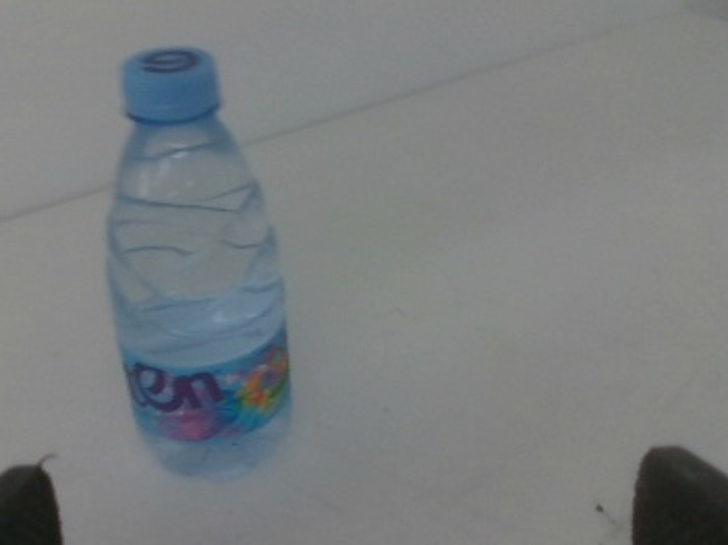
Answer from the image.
Say which is nearer to the lens: the surface at (720, 527) or the surface at (654, 131). Answer: The surface at (720, 527).
Determine whether the surface at (415, 27) is positioned at a distance of less than 1.3 meters from the camera. (yes/no) Answer: Yes.
how far is it the surface at (720, 527) to the surface at (185, 365) Answer: 0.265 meters.
